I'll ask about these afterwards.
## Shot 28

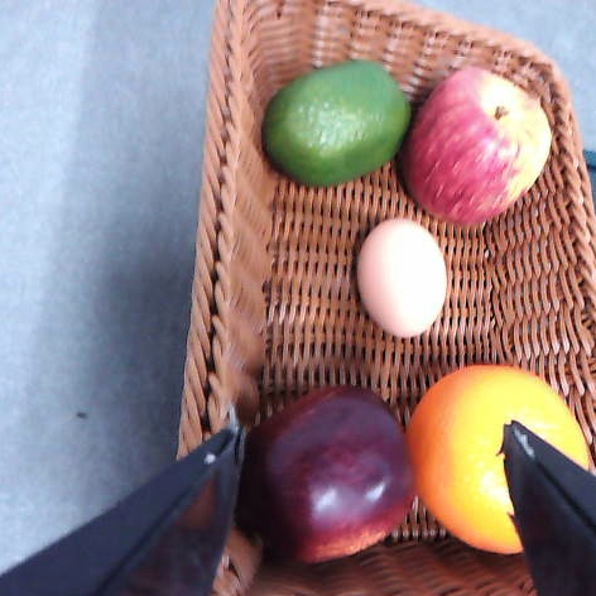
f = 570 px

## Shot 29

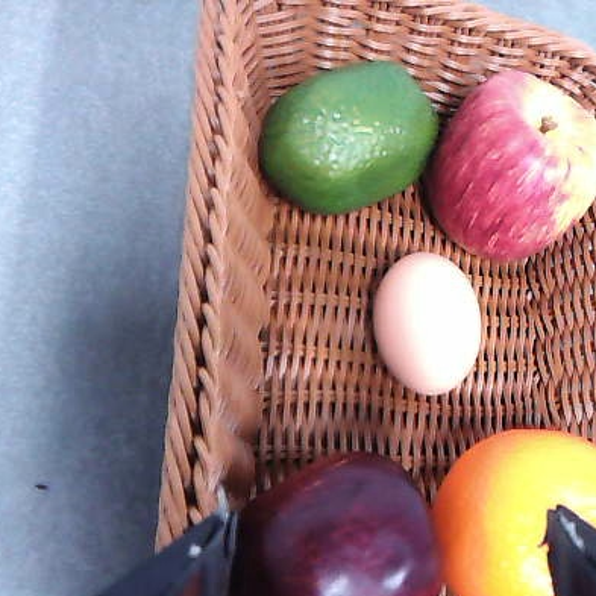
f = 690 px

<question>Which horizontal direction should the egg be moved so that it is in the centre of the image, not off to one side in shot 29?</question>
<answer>Left</answer>
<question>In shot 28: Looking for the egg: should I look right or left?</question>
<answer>Right</answer>
